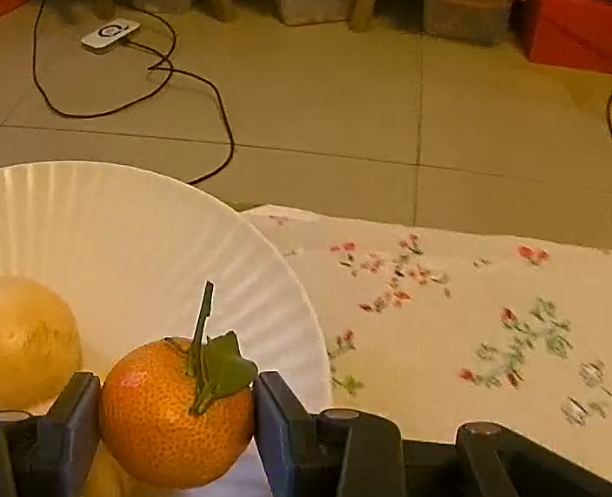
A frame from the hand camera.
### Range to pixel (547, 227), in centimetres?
73.6 centimetres.

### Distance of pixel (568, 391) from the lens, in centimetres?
The depth is 22.3 centimetres.

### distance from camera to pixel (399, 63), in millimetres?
Depth: 950 millimetres.

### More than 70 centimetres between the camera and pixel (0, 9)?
Yes.

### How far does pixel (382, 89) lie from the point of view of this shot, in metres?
Maybe 0.909 metres.

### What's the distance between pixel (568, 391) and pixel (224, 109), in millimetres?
724 millimetres or so.

